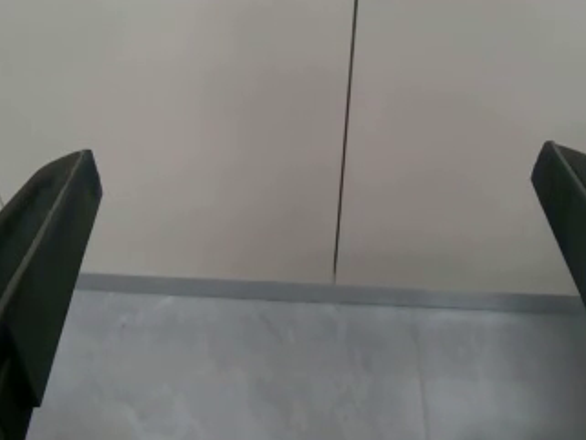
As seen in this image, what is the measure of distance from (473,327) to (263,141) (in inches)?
17.53

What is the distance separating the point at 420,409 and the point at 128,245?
0.42 m

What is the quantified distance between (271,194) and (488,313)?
40.6 centimetres

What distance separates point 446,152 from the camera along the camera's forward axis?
59.9 cm

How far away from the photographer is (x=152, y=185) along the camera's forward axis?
2.128ft

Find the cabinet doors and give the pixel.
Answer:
(240, 59)

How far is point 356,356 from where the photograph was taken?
0.82 m

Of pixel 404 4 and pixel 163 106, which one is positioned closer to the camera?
pixel 404 4

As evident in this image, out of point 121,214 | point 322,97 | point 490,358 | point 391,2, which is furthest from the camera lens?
point 490,358

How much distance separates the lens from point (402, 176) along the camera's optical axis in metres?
0.62

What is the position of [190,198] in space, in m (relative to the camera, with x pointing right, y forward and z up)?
(-0.117, 0.662, 0.026)

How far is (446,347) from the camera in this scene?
828mm

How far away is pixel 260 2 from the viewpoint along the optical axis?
485mm

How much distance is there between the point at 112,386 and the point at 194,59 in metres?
0.47

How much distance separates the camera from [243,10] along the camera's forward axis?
489mm

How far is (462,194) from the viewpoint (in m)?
0.64

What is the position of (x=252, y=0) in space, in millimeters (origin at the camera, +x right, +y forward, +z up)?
(-35, 484, 183)

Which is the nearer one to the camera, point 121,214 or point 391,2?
point 391,2
